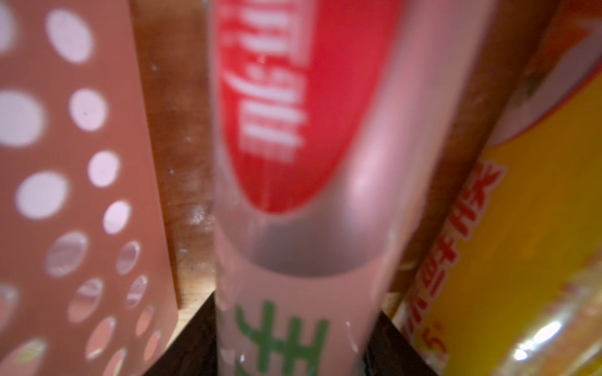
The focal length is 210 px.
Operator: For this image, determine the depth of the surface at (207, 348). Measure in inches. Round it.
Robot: about 3 in
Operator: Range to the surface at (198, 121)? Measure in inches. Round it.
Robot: about 3 in
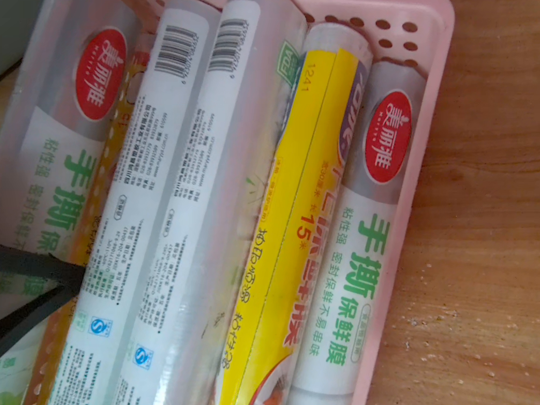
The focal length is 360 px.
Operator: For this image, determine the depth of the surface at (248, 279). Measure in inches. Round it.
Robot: about 8 in
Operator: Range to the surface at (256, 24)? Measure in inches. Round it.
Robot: about 8 in
